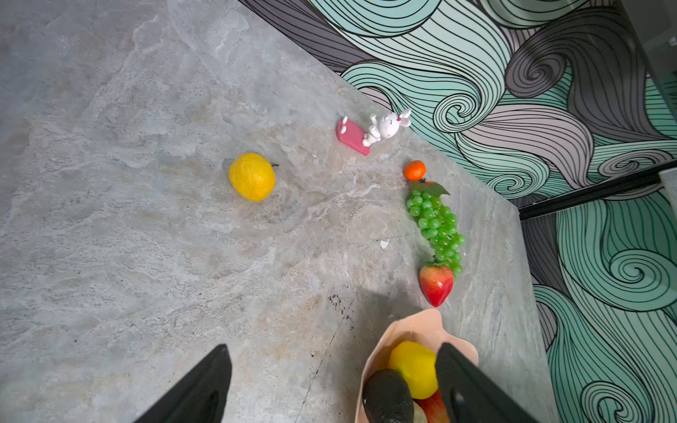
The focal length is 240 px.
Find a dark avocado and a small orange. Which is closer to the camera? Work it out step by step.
Dark avocado: at (386, 397), depth ≈ 24.8 cm
Small orange: at (414, 169), depth ≈ 49.2 cm
Compare the depths: 24.8 < 49.2
Closer: dark avocado
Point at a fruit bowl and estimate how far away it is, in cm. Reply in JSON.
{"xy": [419, 328], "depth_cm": 35.6}
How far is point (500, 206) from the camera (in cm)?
72.3
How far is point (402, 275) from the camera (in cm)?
42.9
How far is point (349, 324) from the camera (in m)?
0.34
